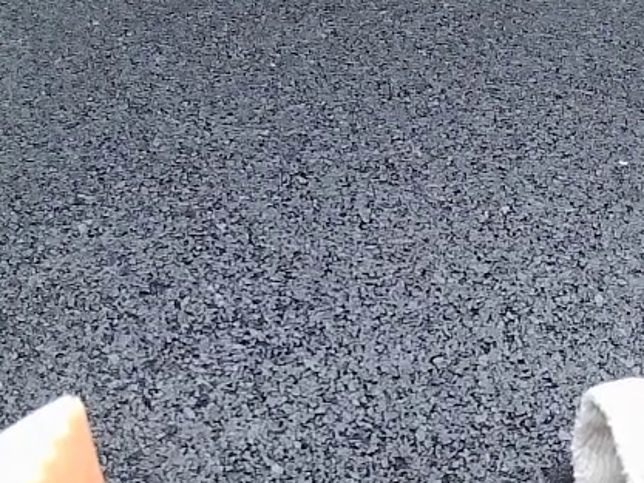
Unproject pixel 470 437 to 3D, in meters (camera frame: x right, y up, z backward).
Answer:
(0.031, -0.042, -0.177)

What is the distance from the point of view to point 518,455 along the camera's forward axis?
174mm

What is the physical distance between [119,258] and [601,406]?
11.8cm

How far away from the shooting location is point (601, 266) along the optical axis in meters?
0.204

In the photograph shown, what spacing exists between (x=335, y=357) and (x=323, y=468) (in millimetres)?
27

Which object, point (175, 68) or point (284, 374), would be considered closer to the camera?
point (284, 374)

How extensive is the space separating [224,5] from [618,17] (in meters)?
0.131

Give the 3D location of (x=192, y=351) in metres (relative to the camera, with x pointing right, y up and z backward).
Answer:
(-0.030, -0.024, -0.189)

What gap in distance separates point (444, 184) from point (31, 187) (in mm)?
111

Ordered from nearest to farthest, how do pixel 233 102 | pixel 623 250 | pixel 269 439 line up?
pixel 269 439 → pixel 623 250 → pixel 233 102

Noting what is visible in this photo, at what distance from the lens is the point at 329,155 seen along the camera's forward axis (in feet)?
0.733

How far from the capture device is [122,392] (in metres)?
0.182

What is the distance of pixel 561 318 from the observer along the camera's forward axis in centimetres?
19.5

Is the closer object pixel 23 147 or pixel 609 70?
pixel 23 147

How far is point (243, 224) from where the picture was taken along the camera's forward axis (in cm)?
21.0

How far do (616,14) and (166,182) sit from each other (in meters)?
0.160

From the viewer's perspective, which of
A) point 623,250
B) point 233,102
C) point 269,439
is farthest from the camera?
point 233,102

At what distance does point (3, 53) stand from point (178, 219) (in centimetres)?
9.9

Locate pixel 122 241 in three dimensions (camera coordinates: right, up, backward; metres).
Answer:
(-0.050, 0.000, -0.206)

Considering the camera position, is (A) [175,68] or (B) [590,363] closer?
(B) [590,363]

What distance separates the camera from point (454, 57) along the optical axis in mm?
247

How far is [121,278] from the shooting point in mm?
200

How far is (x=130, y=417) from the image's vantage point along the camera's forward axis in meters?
0.179
